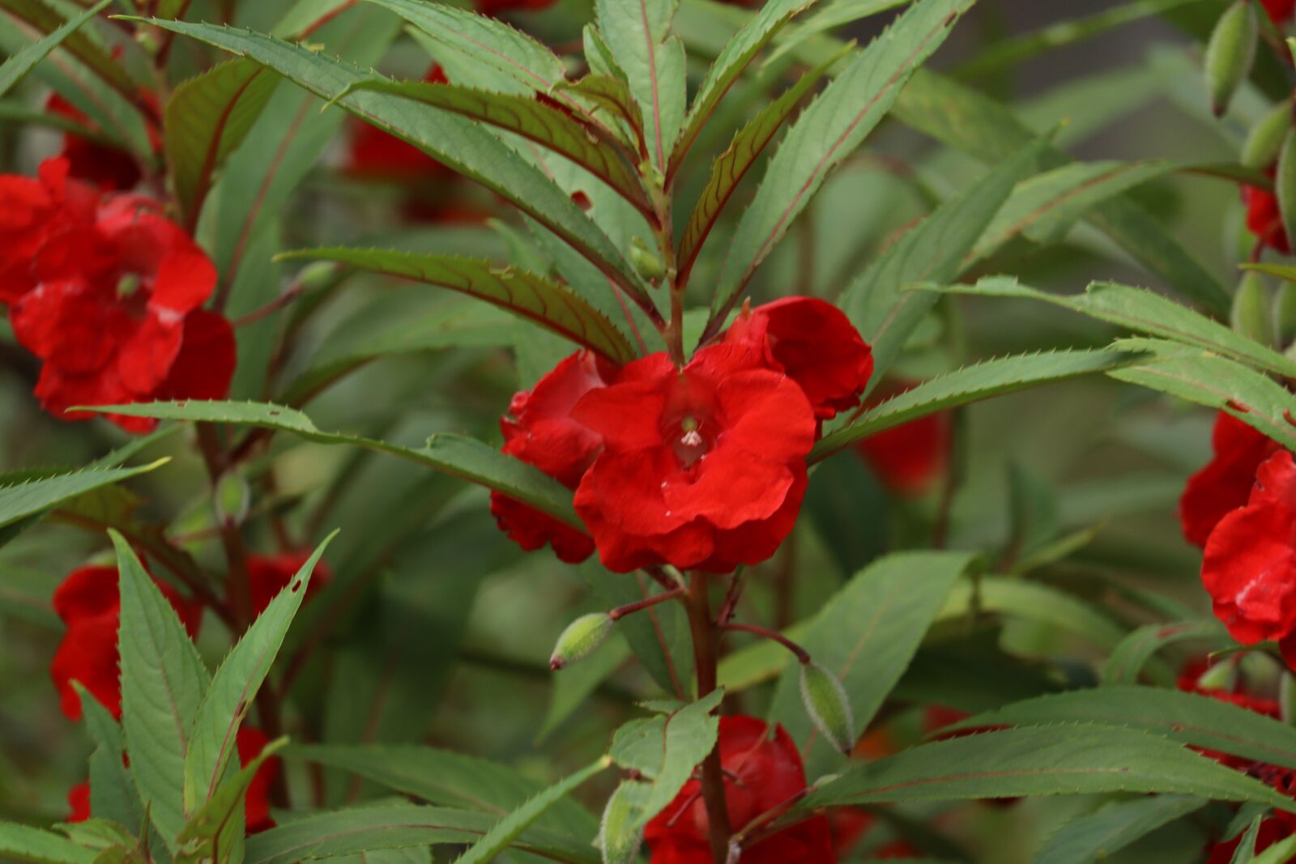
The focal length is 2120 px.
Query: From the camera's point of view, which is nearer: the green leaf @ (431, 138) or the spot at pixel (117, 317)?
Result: The green leaf @ (431, 138)
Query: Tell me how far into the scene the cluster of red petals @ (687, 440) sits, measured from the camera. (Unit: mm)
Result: 324mm
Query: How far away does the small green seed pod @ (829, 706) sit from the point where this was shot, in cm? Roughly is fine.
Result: 34cm
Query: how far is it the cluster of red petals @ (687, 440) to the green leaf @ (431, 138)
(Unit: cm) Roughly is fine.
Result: 6cm
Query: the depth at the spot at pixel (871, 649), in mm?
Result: 393mm
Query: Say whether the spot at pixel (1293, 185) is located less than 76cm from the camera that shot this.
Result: Yep
